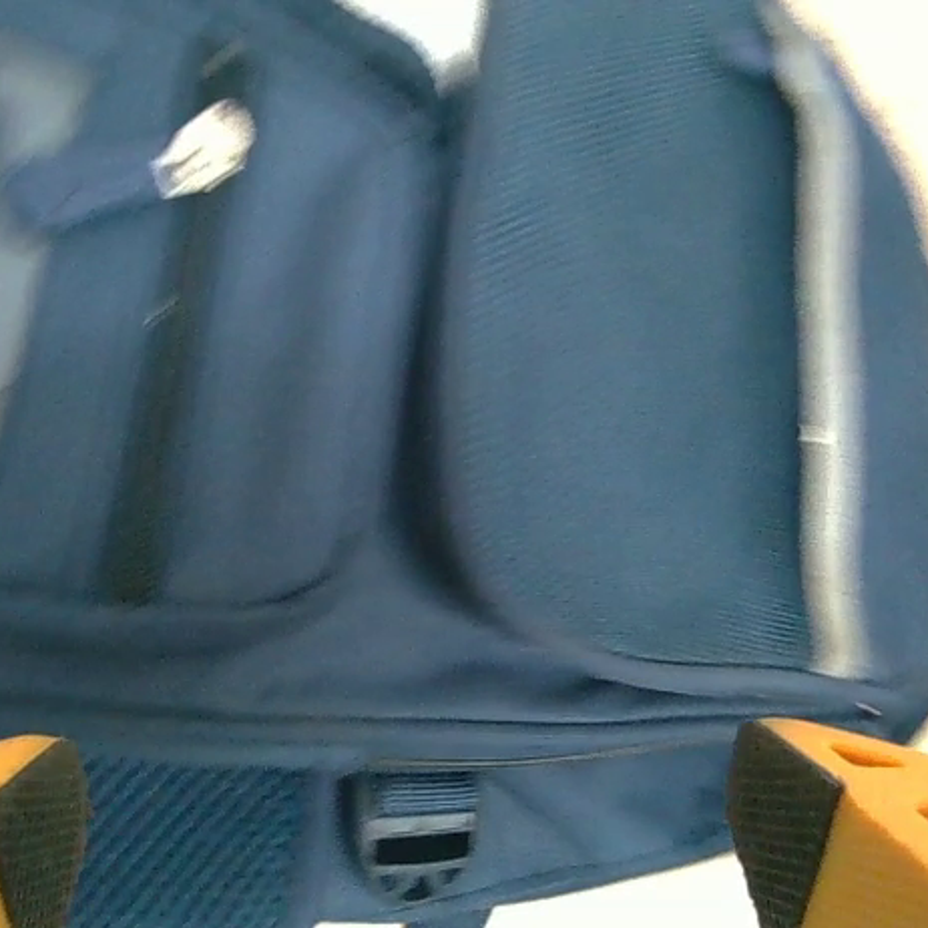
Aligning with the bag seen at column 621, row 402. Lateral correction? Vertical correction in m?
right: 0.051 metres, then up: 0.009 metres
Advance the TCP 0.1 metres along its approach direction: would it remain short of the black buckle seen at column 410, row 836?
no
Which way, and how far, should the hand shift sideways to be centered on the black buckle seen at column 410, row 836 in m?
right: 0.003 metres
Up or down, and how much, to bring the fingers in line with the black buckle seen at column 410, row 836 in the wrist camera picture in m?
down: 0.077 metres
